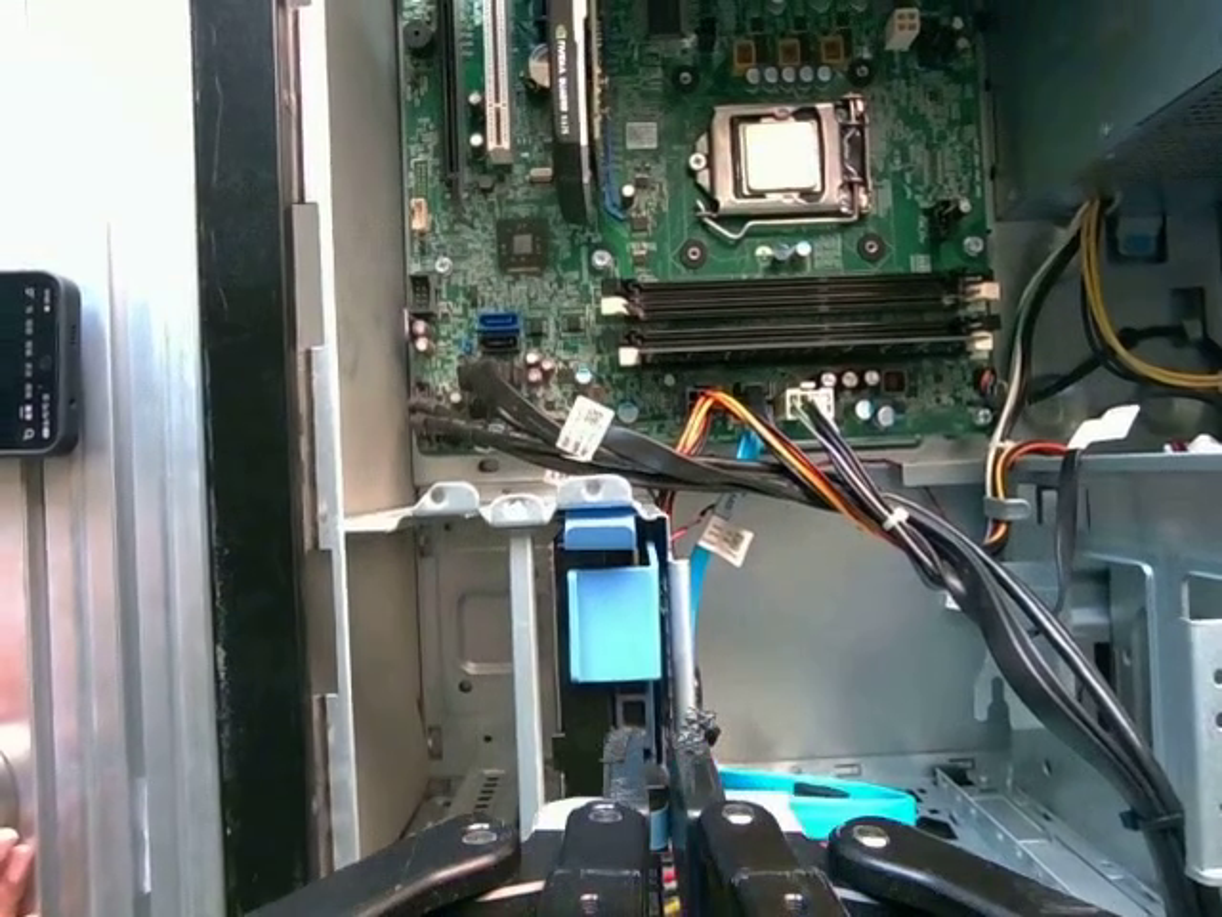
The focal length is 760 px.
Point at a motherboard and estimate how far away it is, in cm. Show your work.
Pixel: (673, 199)
Opposite edges: (407, 223), (988, 223)
Span in pixels = 988 − 407 = 581 px
Actual span ≈ 24.4 cm
Depth = focal length × actual span ÷ span in pixels = 760 × 24.4 ÷ 581 = 31.9 cm
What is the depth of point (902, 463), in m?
0.323
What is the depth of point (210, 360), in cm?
15.8
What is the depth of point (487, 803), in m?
0.298
